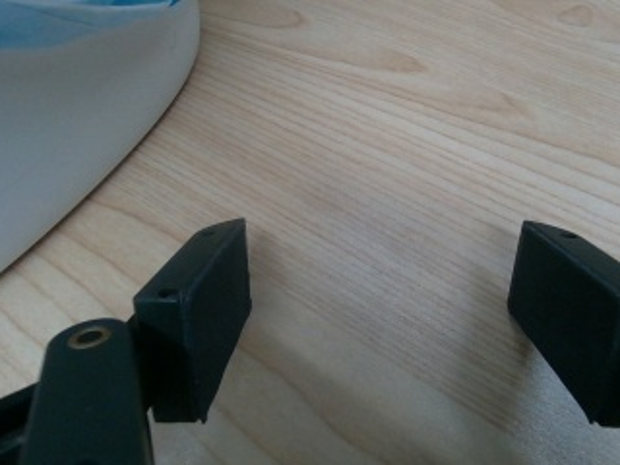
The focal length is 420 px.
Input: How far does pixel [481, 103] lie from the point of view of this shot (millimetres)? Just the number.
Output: 136
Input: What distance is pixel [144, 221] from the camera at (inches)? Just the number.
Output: 4.8
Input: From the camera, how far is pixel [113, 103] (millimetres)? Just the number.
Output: 117
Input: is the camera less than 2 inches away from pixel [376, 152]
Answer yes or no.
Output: No
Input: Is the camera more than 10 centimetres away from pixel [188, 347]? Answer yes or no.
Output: No
